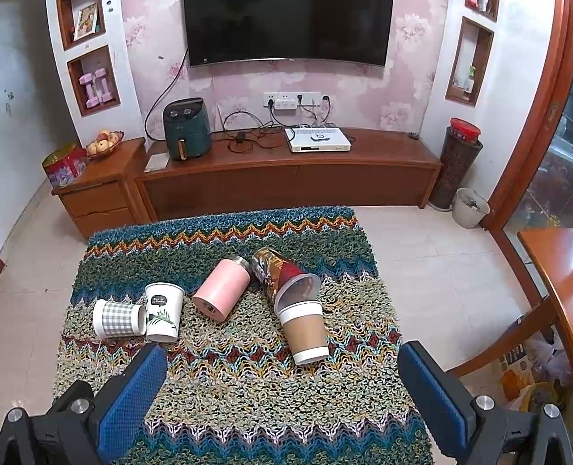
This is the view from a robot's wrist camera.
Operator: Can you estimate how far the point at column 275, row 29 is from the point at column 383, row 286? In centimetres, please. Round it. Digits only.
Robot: 137
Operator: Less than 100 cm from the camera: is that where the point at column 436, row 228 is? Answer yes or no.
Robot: no
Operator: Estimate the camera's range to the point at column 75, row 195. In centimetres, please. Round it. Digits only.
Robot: 115
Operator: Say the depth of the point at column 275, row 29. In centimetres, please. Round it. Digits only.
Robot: 116
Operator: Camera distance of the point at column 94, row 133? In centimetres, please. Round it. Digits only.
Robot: 132
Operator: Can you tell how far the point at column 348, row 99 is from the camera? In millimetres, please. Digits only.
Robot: 1553
